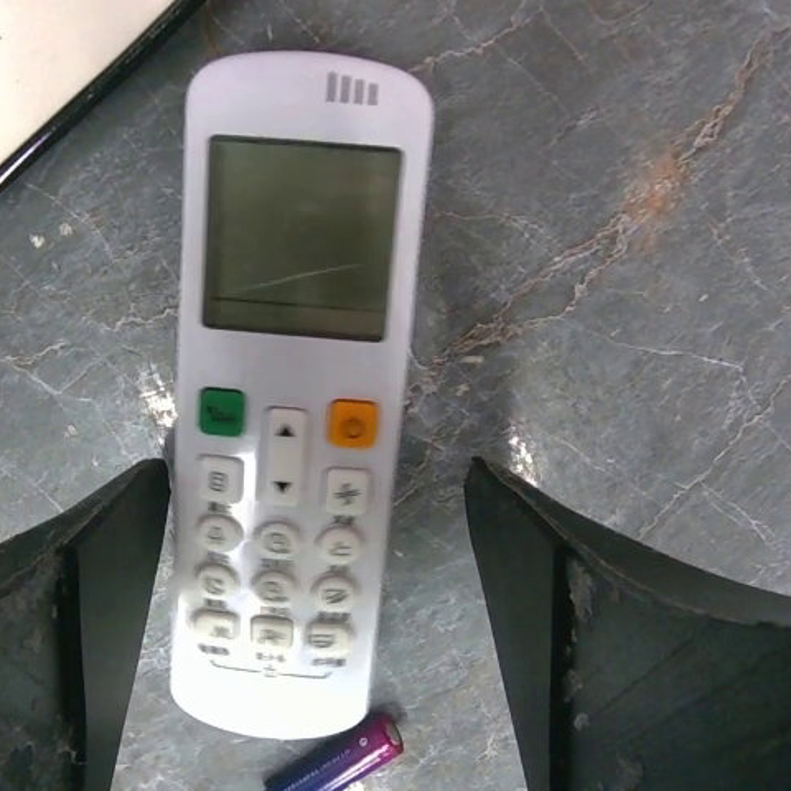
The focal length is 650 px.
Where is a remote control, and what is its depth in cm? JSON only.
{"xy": [305, 155], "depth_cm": 11.8}
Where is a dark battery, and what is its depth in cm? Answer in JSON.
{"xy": [361, 750], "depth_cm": 16.3}
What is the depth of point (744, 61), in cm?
13.0
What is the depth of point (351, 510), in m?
0.132
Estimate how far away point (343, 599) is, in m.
0.137
